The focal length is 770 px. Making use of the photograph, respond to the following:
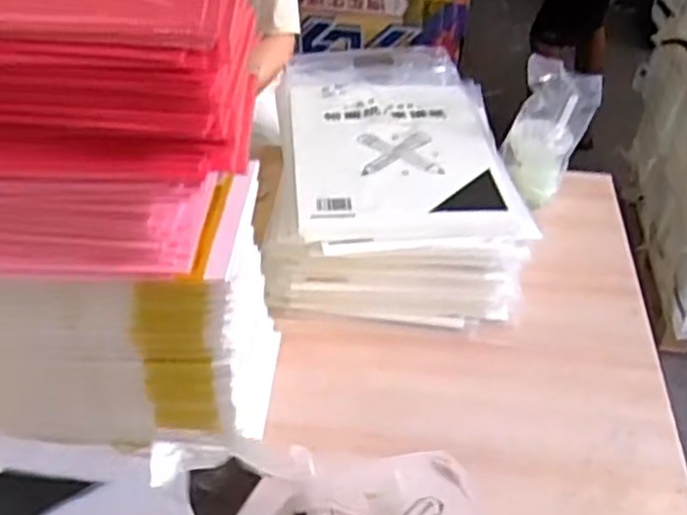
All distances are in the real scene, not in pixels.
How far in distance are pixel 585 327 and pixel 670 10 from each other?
1.755m

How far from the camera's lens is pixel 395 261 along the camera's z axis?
3.267ft

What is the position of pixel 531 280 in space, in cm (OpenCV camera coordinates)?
(26.3, 3.3, 107.2)

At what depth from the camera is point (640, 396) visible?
912mm

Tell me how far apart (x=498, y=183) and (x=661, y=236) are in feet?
3.993

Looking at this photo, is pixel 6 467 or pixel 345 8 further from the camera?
pixel 345 8

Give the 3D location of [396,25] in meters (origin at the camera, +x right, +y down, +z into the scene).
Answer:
(0.178, -0.779, 2.609)

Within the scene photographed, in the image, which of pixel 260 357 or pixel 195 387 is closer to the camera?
pixel 195 387

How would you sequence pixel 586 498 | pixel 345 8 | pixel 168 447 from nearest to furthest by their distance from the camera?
pixel 168 447
pixel 586 498
pixel 345 8

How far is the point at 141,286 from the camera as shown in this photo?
2.240 ft

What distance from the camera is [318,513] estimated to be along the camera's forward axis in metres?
0.525

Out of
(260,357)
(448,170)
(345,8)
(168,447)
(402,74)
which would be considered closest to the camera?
(168,447)

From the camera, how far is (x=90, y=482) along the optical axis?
2.599 feet

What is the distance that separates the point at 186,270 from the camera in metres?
0.676

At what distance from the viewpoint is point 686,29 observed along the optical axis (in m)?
2.155

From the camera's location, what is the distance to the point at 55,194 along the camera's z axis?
647mm

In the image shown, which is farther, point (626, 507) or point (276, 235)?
point (276, 235)

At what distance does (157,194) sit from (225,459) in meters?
0.222

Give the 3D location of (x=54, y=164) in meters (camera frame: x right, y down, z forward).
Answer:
(-0.235, -0.075, 0.634)

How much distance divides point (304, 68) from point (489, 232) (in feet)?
1.673

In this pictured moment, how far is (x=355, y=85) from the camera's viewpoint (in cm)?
125.9

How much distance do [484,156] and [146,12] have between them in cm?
64.4

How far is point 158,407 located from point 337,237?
0.309 m
